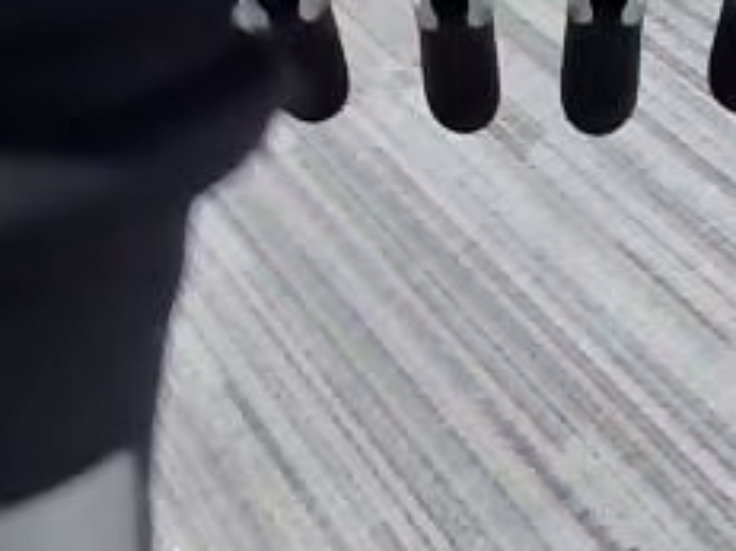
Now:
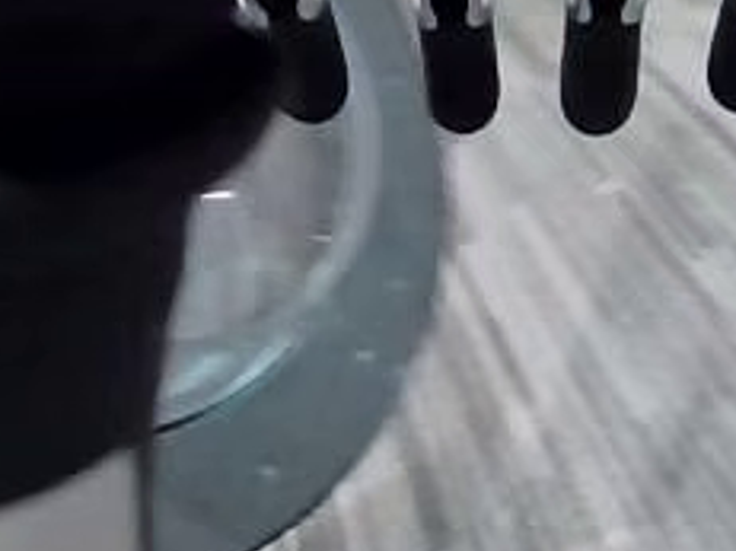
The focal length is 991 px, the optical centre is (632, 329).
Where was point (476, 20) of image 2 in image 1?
on the gripper
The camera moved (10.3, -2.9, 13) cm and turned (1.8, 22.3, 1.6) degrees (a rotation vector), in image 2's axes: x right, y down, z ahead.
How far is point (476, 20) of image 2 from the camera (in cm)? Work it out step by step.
In image 1: it moves with the camera, so can't triangulate
Depth by eye: about 16.2 cm
